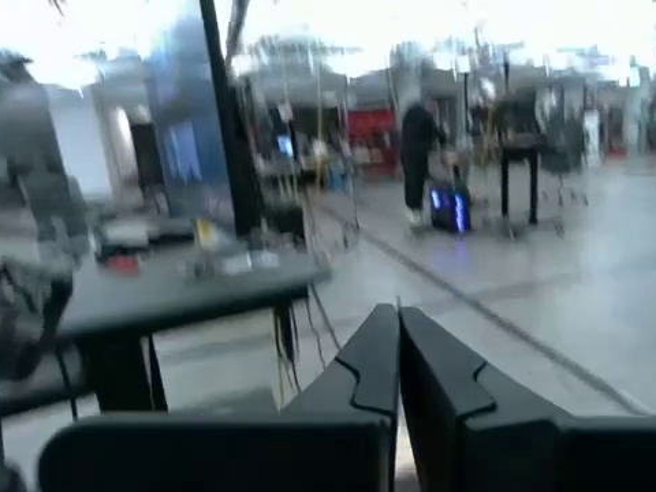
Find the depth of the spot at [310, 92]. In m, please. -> 5.24
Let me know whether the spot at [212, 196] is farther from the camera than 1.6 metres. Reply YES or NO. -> NO
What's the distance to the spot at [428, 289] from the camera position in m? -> 3.33
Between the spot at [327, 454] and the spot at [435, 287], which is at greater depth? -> spot at [435, 287]
